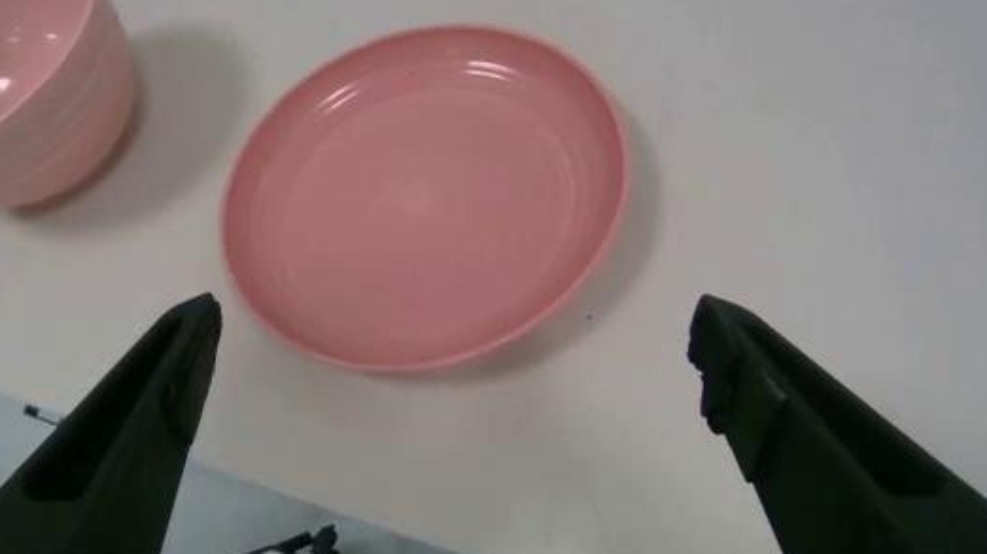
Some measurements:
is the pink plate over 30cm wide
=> No.
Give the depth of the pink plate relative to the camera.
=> 26.9cm from the camera.
